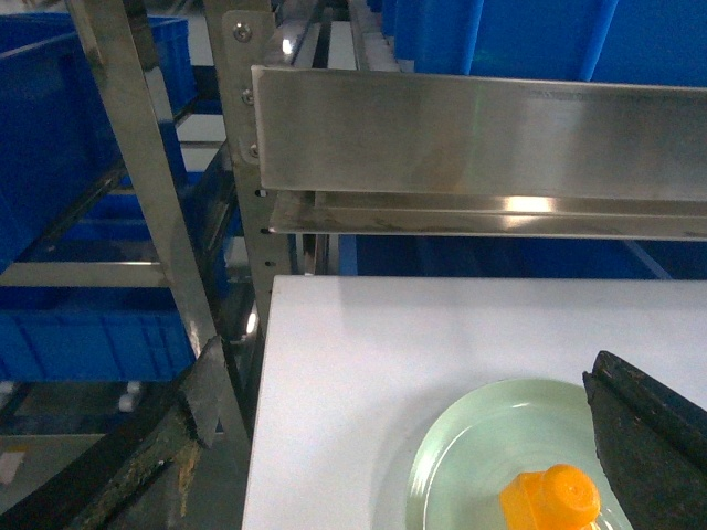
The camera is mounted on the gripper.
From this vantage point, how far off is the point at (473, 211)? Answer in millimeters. 310 millimeters
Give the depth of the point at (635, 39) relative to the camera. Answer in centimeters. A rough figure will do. 23 centimeters
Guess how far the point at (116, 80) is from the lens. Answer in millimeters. 329 millimeters
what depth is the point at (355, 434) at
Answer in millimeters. 277 millimeters
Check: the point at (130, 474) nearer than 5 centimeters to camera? no
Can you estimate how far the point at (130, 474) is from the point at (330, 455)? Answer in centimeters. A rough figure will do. 21 centimeters
